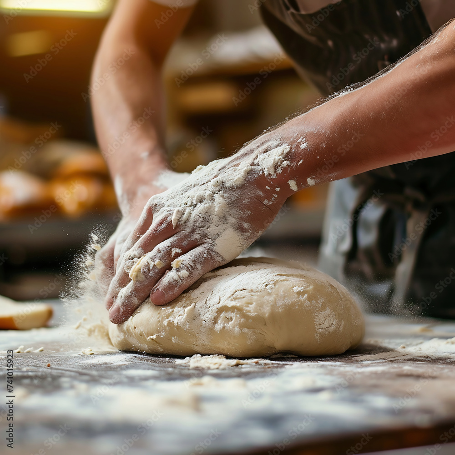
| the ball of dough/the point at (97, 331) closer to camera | ball of dough |
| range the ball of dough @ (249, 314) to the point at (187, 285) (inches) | 2.3 |
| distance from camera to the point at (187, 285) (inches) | 21.8 |
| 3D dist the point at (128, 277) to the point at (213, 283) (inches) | 2.9 |
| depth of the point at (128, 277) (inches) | 22.6 |
